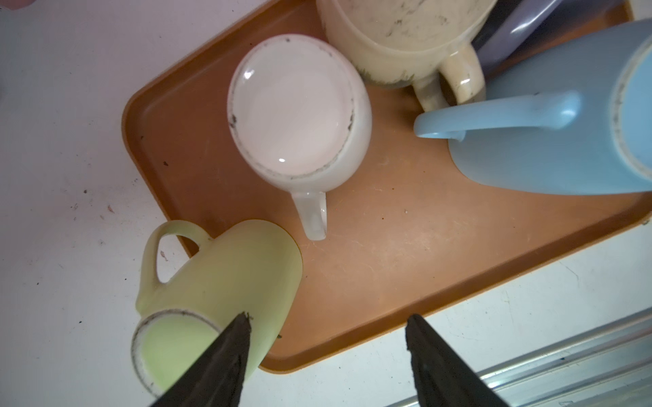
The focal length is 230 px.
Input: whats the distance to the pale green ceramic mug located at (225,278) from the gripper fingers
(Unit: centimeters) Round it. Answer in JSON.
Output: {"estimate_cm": 7}
